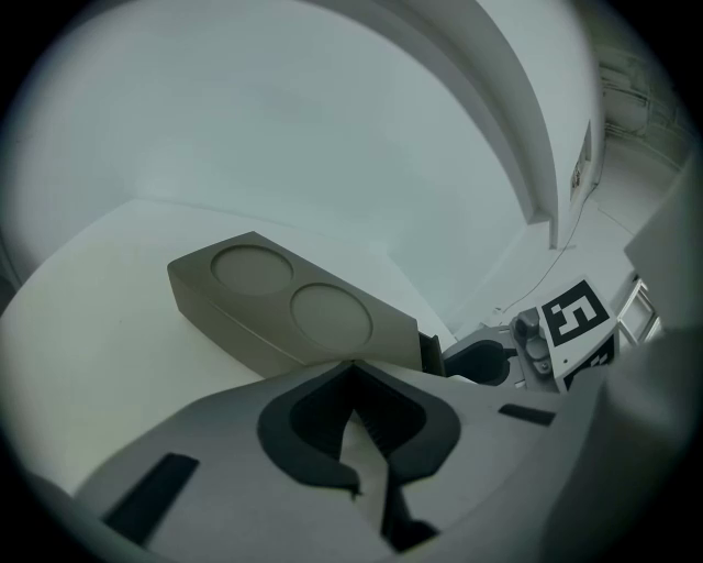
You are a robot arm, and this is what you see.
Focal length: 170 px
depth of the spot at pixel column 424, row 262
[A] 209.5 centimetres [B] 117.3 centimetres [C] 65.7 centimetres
[C]
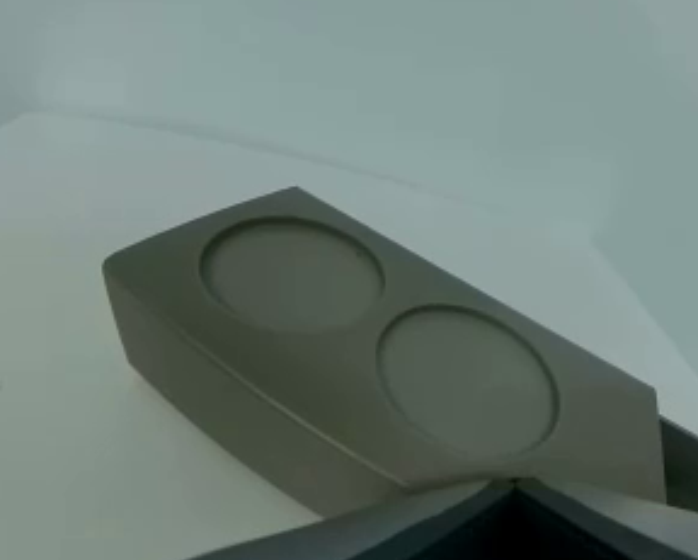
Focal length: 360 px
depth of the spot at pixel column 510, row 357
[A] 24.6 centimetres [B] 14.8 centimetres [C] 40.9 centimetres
[B]
